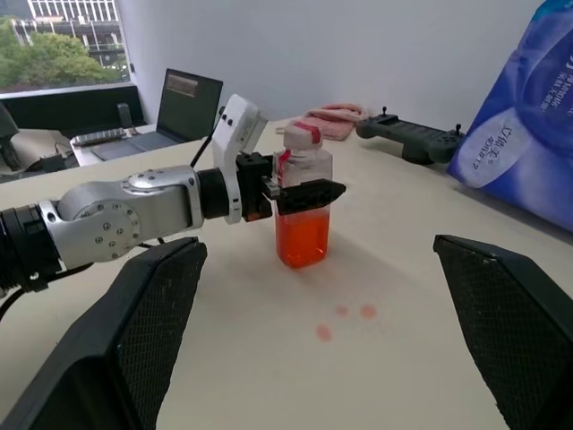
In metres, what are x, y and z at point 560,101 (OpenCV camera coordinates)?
(0.375, -0.152, 0.474)

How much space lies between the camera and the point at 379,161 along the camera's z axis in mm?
719

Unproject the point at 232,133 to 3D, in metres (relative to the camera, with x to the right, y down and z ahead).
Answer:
(-0.048, -0.075, 0.331)

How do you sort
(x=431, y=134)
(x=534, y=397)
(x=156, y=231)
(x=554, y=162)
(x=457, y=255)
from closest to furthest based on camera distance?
(x=534, y=397)
(x=457, y=255)
(x=156, y=231)
(x=554, y=162)
(x=431, y=134)

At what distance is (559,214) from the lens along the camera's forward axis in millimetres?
457

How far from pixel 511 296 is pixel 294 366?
0.27 metres

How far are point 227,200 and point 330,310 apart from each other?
0.16 m

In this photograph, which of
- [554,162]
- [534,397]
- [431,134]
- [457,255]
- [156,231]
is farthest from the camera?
[431,134]

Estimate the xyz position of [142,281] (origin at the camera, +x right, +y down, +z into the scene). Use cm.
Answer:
(-2.8, 1.4, 7.0)

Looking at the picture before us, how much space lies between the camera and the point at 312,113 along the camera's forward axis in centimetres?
93.3

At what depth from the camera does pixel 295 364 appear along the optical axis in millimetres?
314

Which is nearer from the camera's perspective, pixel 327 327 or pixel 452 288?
pixel 452 288

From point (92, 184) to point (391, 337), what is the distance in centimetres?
31.0

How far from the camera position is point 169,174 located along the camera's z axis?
33.2cm

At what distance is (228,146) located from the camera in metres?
0.33

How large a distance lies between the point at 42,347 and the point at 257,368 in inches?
7.94

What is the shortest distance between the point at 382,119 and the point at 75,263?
0.65 meters

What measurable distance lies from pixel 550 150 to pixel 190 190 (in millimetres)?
475

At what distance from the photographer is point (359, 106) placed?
91.5 cm

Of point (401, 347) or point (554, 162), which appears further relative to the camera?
point (554, 162)

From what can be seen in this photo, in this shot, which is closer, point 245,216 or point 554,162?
point 245,216

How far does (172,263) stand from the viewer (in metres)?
0.08

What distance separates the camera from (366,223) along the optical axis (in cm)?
51.8
